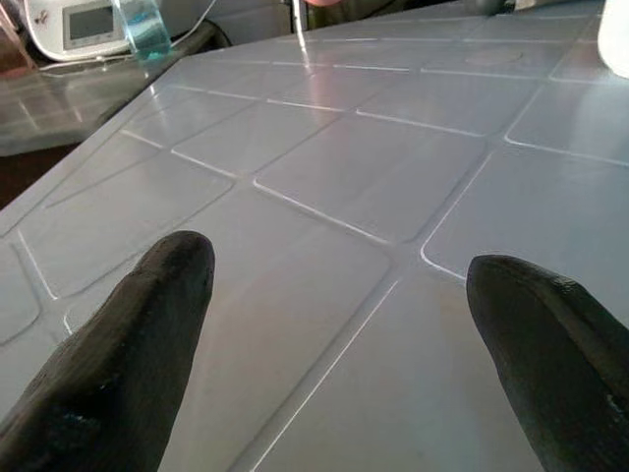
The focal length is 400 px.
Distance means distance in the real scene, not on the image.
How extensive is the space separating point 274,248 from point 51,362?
0.357 feet

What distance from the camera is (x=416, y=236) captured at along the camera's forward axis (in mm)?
156

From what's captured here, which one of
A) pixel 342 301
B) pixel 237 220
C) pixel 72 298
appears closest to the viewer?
pixel 342 301

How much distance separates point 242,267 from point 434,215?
0.082 metres

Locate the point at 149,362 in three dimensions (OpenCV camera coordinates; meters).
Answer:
(-0.027, 0.021, 0.064)

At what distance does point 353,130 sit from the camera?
257 millimetres

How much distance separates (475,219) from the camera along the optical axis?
15.9cm

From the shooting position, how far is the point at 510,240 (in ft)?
0.477

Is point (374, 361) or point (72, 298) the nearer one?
point (374, 361)

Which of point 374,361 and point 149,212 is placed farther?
point 149,212

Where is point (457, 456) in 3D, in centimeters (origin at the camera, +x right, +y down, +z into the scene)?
(3.2, 5.0, 8.8)

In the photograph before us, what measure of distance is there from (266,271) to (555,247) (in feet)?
0.344

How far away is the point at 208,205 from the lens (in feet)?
0.680

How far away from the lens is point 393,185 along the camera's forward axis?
0.628ft

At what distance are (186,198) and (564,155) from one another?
194 millimetres

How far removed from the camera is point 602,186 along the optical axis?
0.163 meters

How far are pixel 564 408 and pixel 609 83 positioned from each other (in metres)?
0.268

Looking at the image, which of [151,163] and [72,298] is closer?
[72,298]

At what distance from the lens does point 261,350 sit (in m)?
0.123

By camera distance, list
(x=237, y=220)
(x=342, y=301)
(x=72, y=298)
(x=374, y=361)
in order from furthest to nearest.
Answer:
(x=237, y=220)
(x=72, y=298)
(x=342, y=301)
(x=374, y=361)

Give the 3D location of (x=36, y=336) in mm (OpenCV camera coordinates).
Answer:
(-102, 38, 145)

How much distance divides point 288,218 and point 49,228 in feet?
0.457

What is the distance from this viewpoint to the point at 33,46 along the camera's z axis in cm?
88.9
